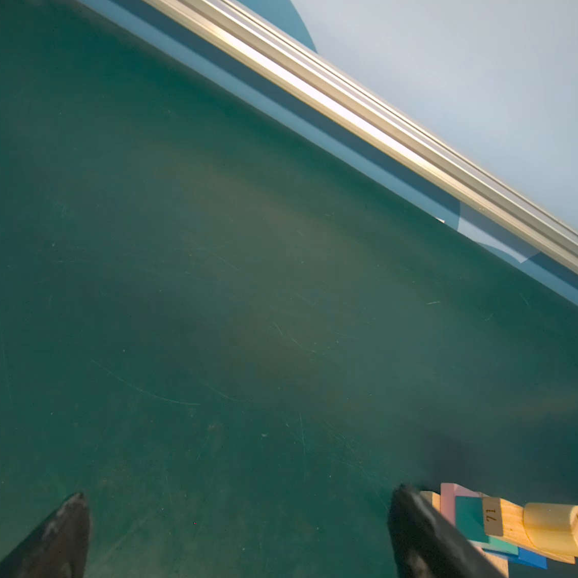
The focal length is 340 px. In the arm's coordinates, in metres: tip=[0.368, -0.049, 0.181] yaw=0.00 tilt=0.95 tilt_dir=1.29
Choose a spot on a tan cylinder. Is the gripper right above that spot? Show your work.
Tan cylinder: at (562, 527)
Going straight down, the gripper lands at: (147, 488)
Gap right in the image: about 0.270 m
Gap up in the image: about -0.025 m
Image right, in the arm's axes = (cos(yaw), sin(yaw)) = (cos(0.00), sin(0.00)) = (1.000, 0.000)
Image up, in the arm's axes = (-sin(yaw), cos(yaw)) = (0.000, 1.000)
Move = gap right * image right + gap up * image up = 0.270 * (1.000, 0.000) + (-0.025) * (0.000, 1.000) = (0.270, -0.025) m
Goal = tip + move = (0.368, -0.049) + (0.270, -0.025) = (0.638, -0.074) m
Length of the move = sqrt(0.270^2 + (-0.025)^2) = 0.271 m
Lined up (within 0.02 m)? 0.271 >= 0.02, so no
